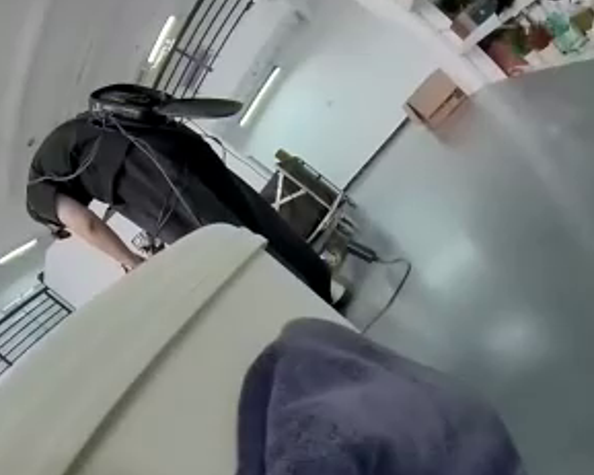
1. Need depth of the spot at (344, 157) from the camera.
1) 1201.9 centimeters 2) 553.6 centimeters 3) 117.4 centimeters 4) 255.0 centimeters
2) 553.6 centimeters
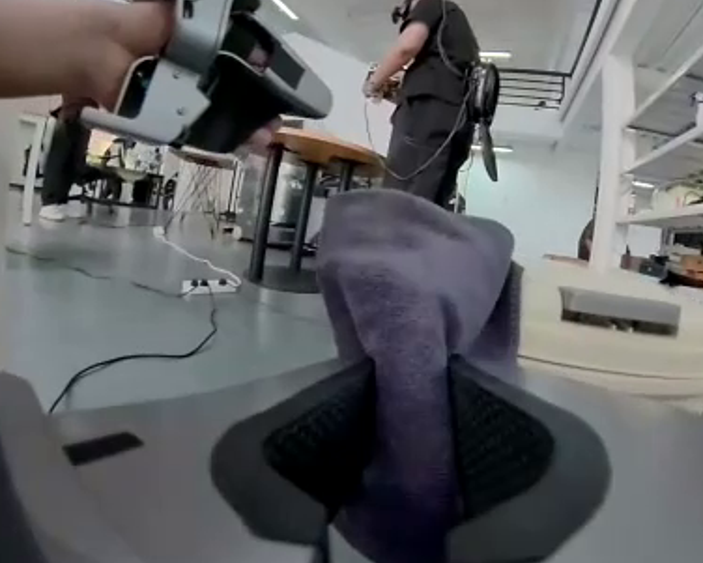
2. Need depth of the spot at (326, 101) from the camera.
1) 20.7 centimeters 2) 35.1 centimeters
1) 20.7 centimeters
